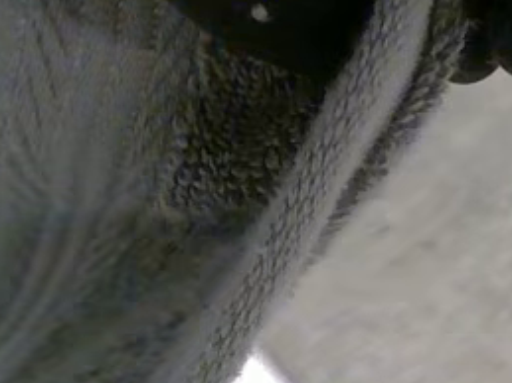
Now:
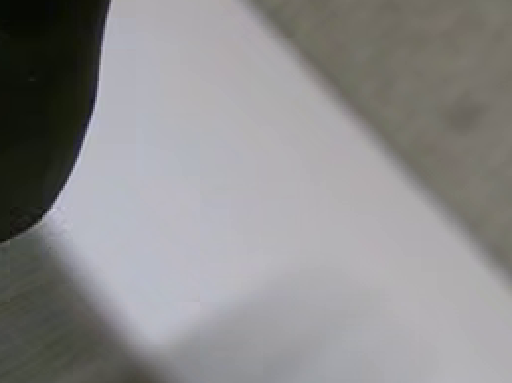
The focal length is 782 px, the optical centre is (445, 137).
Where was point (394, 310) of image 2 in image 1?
out of view
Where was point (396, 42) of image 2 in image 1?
[347, 325]
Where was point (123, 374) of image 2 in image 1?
out of view
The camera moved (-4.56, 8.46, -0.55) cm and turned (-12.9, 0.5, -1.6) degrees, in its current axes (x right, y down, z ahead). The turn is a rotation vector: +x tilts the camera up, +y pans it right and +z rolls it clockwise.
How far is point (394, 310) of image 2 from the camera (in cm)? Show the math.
In image 1: out of view, so can't triangulate
Depth by eye ≈ 53.4 cm
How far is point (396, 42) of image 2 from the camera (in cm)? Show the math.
In image 1: (347, 325)
Lens distortion: small
With the camera's turn undone = (347, 325) rotated by (12.9, -0.5, 1.6) degrees = (340, 143)
Parallax in y = 143 − 42 = 101 px
Pixels from centre = 143 − 137 = 6 px
Depth = (focal length × move down − pixels from centre × move ahead) ÷ parallax = (782 × 8.46 − 6 × (-0.55)) ÷ 101 = (6615.72 − (-3.3)) ÷ 101 = 6619.02 ÷ 101 = 65.5 cm
